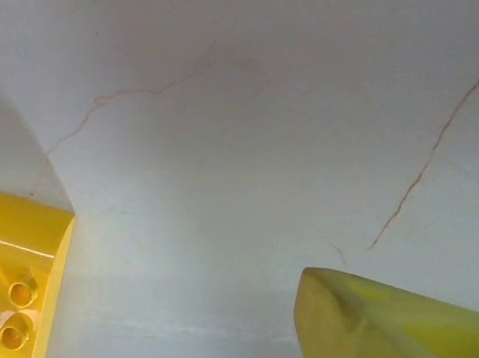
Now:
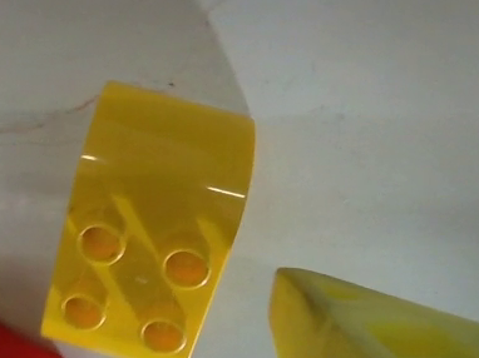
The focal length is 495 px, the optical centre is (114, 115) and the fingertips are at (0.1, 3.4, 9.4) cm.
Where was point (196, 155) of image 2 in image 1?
[32, 233]
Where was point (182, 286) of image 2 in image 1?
[19, 304]
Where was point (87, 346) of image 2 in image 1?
out of view
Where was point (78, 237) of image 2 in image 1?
out of view
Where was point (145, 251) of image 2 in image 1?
[3, 285]
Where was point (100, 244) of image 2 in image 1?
out of view
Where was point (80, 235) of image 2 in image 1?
out of view
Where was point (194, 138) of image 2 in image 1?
[35, 224]
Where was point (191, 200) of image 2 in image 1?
[27, 257]
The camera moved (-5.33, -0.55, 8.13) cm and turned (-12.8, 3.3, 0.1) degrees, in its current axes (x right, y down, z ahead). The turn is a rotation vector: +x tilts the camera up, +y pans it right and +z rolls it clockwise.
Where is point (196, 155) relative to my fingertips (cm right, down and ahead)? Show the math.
In image 1: (32, 233)
Lens distortion: small
With the camera's turn undone = (32, 233) rotated by (12.8, -3.3, -0.1) degrees = (5, 121)
Disparity in x = 5 - 196 = -191 px
Pixels from centre = 5 - 114 = -109 px
Depth = (focal length × move right - pixels from centre × move ahead) / disparity = (495 × (-5.33) - (-109) × 8.13) / (-191) = (-2638.35 - (-886.17)) / (-191) = -1752.18 / (-191) = 9.2 cm
Right of the camera = (x - centre x) × depth / focal length = (196 - 114) × 9.2 / 495 = 1.5 cm
Down from the camera = (y - centre y) × depth / focal length = (155 - 115) × 9.2 / 495 = 0.7 cm
From the fingertips = (right, down, depth) - fingertips = (1.5, 0.7, 9.2) - (0.1, 3.4, 9.4) = (1.4, -2.7, -0.2) cm
Between the fingers? no
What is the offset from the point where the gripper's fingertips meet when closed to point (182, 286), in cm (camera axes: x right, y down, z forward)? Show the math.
In image 1: (19, 304)
Lens distortion: small
With the camera's turn undone = (19, 304) rotated by (12.8, -3.3, -0.1) degrees = (-4, 187)
Disparity in x = -4 - 182 = -186 px
Pixels from centre = -4 - 114 = -118 px
Depth = (focal length × move right - pixels from centre × move ahead) / disparity = (495 × (-5.33) - (-118) × 8.13) / (-186) = (-2638.35 - (-959.34)) / (-186) = -1679.01 / (-186) = 9.0 cm
Right of the camera = (x - centre x) × depth / focal length = (182 - 114) × 9.0 / 495 = 1.2 cm
Down from the camera = (y - centre y) × depth / focal length = (286 - 115) × 9.0 / 495 = 3.1 cm
From the fingertips = (right, down, depth) - fingertips = (1.2, 3.1, 9.0) - (0.1, 3.4, 9.4) = (1.1, -0.3, -0.4) cm
Between the fingers? yes
